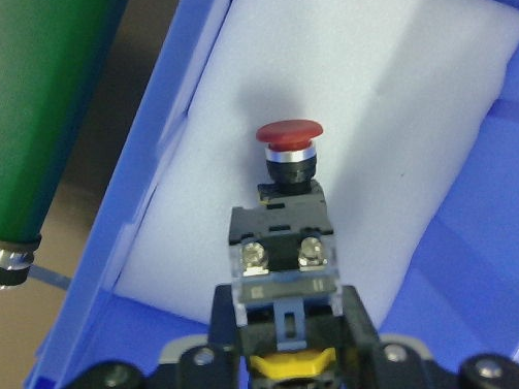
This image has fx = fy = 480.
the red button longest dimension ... 35mm.
